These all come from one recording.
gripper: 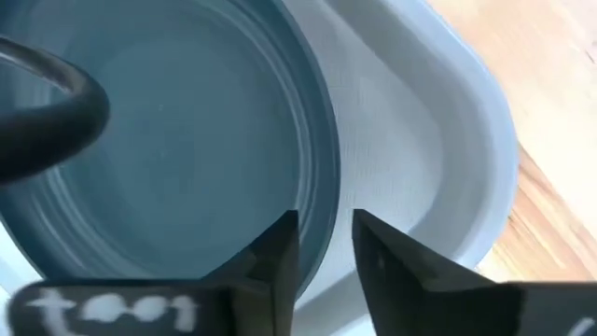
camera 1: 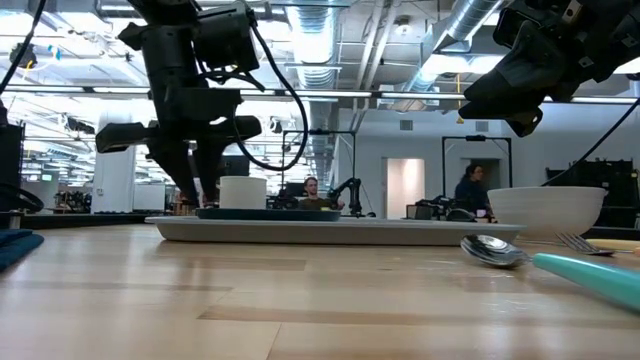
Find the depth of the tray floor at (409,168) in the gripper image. 13.3 centimeters
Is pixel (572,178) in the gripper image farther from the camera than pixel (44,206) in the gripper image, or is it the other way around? pixel (44,206) in the gripper image
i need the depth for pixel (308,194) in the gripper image 14.4 centimeters
